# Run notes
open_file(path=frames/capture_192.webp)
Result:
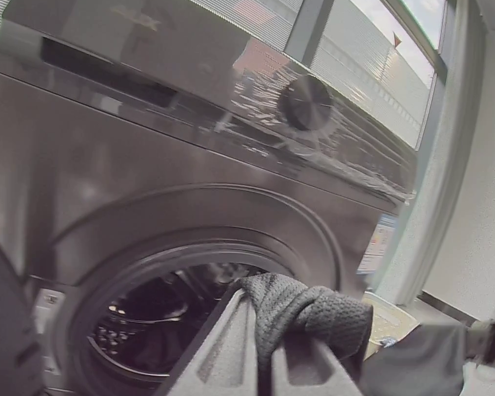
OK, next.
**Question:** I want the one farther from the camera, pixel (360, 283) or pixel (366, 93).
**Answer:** pixel (366, 93)

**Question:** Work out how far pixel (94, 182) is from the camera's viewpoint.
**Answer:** 0.194 metres

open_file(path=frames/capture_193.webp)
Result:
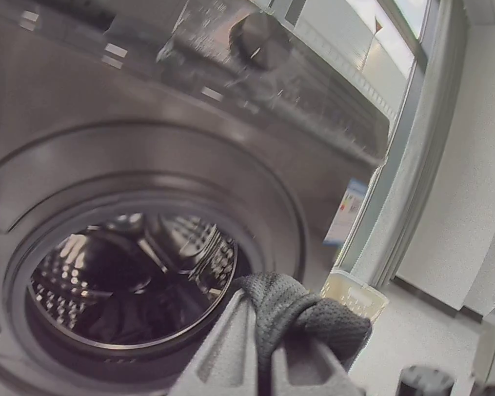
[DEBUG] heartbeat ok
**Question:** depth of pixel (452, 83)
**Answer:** 1.703 metres

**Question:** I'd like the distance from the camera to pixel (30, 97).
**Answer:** 0.145 metres

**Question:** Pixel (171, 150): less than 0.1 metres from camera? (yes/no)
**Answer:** no

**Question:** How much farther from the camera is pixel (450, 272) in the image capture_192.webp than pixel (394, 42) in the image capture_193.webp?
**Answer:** 0.406 metres

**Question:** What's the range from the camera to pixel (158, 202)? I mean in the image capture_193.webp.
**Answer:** 0.233 metres

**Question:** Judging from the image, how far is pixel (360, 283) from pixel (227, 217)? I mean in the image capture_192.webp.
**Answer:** 0.296 metres

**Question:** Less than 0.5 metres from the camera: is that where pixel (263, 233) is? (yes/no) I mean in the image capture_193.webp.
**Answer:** yes

